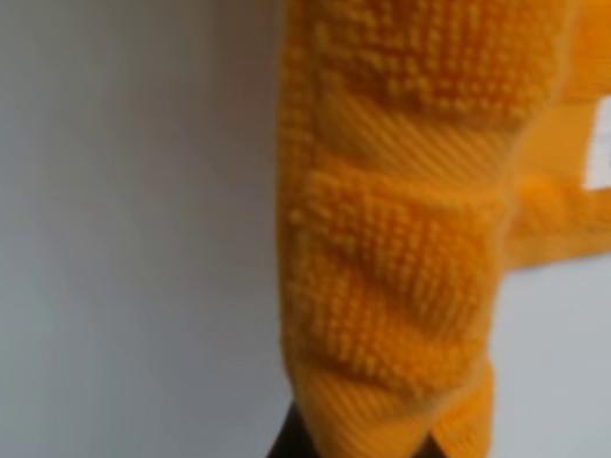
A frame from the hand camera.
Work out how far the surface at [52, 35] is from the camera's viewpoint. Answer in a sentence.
The surface at [52, 35] sits about 166 mm away.
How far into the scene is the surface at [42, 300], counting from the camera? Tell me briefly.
203 mm from the camera.
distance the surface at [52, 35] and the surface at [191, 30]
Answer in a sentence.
That's roughly 31 mm.
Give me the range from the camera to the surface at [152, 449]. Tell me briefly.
Maybe 243 mm.
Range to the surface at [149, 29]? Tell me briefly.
Depth: 169 mm.
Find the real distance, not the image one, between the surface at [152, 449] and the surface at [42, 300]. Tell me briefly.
~71 mm
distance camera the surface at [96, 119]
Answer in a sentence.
The surface at [96, 119] sits about 178 mm away.
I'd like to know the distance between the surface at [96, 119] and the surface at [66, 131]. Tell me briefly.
approx 8 mm
